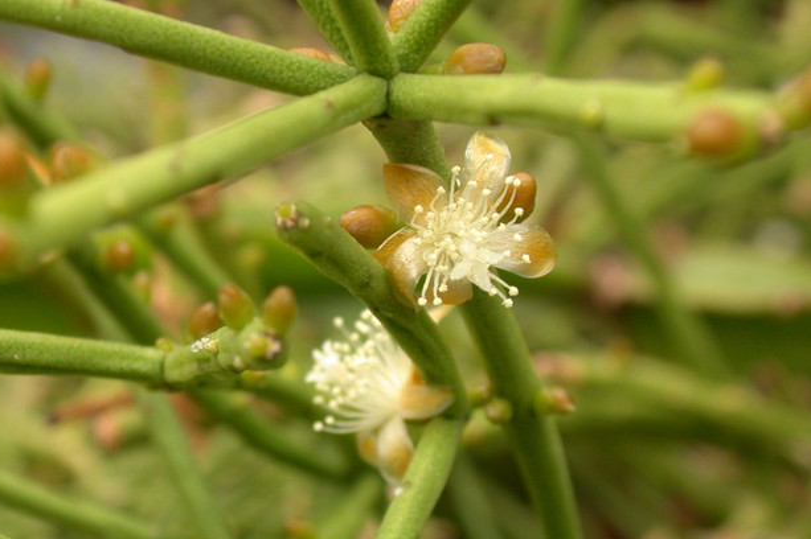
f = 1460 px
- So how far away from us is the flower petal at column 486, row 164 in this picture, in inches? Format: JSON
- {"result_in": 4.8}
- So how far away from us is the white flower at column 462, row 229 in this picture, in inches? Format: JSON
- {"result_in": 4.7}
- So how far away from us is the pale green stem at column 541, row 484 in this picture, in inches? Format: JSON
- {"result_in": 5.4}
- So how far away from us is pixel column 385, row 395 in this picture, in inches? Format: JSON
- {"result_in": 5.4}
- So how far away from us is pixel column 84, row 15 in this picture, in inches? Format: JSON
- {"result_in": 4.2}
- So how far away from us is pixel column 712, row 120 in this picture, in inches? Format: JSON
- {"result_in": 3.5}
